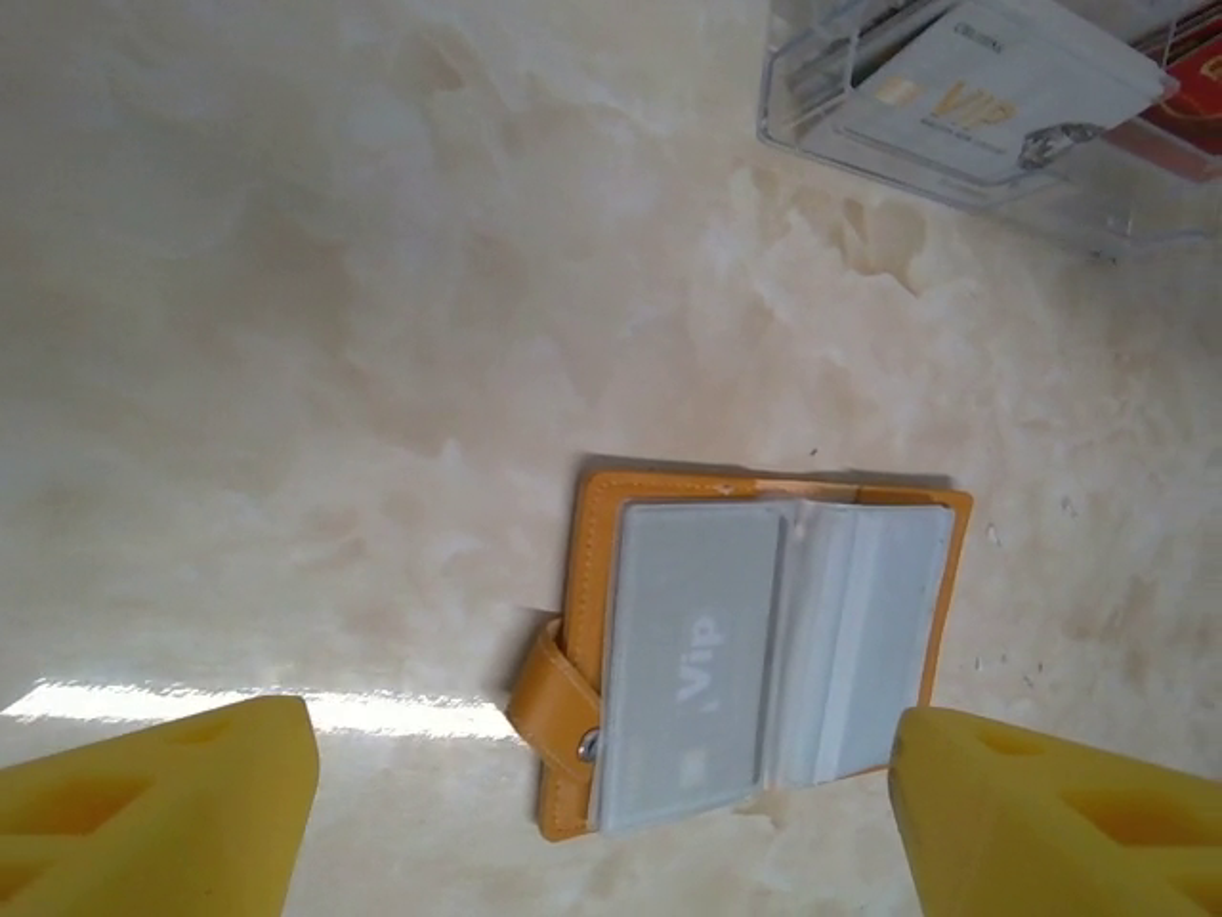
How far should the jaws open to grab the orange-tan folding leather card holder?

10.1 cm

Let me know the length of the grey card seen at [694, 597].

9.2 cm

